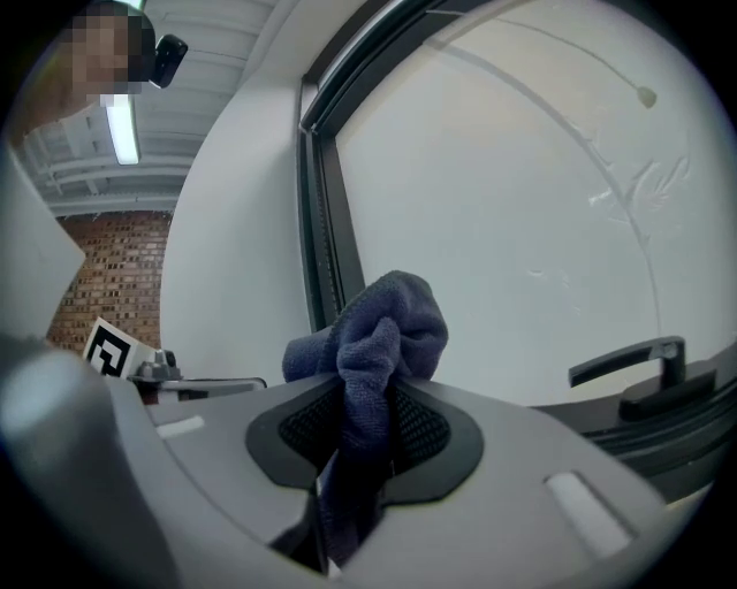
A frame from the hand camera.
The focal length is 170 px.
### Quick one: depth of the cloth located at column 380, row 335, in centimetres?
Looks like 9.8 centimetres.

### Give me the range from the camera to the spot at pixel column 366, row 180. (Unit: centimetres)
I'd estimate 34.3 centimetres.

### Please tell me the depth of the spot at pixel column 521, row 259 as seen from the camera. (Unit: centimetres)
Close to 15.4 centimetres.

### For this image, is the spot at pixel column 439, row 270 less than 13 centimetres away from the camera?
no

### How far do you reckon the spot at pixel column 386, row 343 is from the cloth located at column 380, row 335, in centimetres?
About 0.6 centimetres.

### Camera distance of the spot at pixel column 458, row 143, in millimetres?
It's 191 millimetres away.

